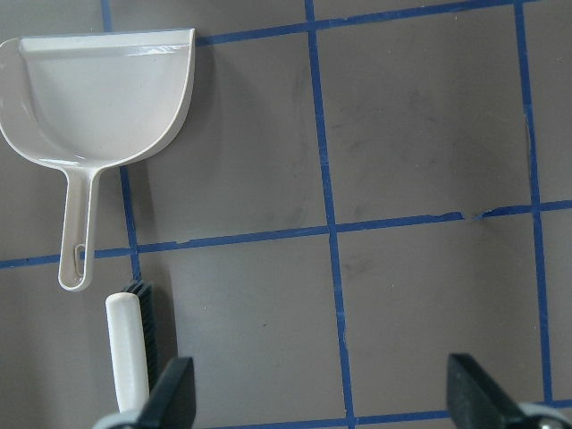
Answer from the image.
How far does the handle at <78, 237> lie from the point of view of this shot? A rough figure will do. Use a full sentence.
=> The handle at <78, 237> is at a depth of 0.44 m.
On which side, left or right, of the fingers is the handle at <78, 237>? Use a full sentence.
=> Relative to the end effector, the handle at <78, 237> falls on the left.
